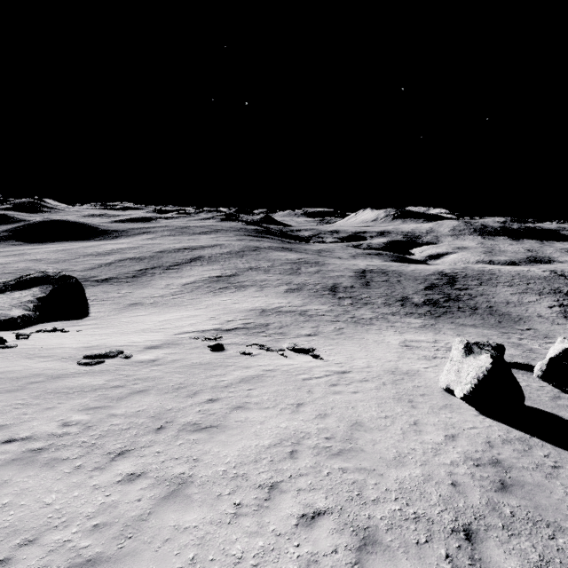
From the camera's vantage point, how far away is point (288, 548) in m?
5.23

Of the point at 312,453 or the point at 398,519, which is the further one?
the point at 312,453

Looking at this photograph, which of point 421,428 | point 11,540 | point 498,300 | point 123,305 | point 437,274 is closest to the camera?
point 11,540

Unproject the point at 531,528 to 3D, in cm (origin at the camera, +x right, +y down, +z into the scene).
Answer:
(529, 523, 608)

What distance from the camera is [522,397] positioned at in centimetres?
1111

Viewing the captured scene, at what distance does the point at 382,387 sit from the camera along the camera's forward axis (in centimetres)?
1295

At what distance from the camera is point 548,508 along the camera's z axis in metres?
6.63

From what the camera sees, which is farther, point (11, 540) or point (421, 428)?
point (421, 428)

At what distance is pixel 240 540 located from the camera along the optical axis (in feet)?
17.4

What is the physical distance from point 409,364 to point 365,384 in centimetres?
608

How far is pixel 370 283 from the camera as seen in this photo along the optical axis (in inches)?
2168

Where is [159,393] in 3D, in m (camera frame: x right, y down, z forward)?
(-4.87, 4.28, 11.10)

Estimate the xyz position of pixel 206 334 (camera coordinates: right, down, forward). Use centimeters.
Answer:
(-646, 417, 2361)

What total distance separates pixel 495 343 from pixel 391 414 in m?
16.2

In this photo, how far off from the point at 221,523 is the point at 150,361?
36.9ft

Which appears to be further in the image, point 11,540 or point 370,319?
point 370,319

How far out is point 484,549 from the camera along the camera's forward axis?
18.1 feet

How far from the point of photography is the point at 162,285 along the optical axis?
177 ft

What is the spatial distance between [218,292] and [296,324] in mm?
22359

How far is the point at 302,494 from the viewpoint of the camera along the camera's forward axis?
21.3ft

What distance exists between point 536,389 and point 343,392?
1095cm

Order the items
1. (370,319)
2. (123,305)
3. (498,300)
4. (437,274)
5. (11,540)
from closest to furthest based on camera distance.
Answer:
(11,540)
(370,319)
(123,305)
(498,300)
(437,274)

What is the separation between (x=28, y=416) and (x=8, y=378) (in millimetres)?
4385
